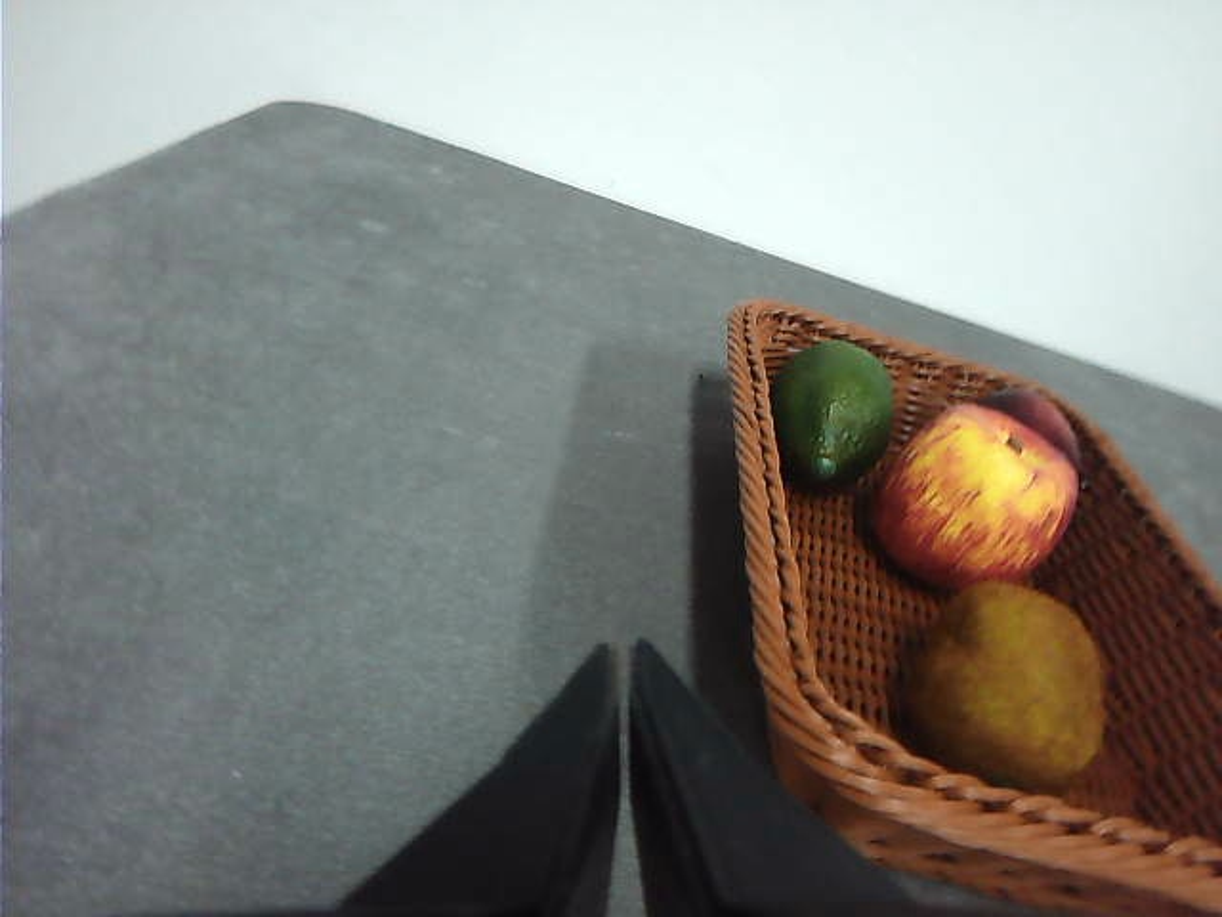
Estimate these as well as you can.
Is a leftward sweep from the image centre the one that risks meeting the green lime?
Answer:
No.
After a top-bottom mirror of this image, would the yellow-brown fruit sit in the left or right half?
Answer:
Right.
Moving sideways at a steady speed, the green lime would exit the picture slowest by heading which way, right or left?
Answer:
Left.
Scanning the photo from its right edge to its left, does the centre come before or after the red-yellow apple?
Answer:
After.
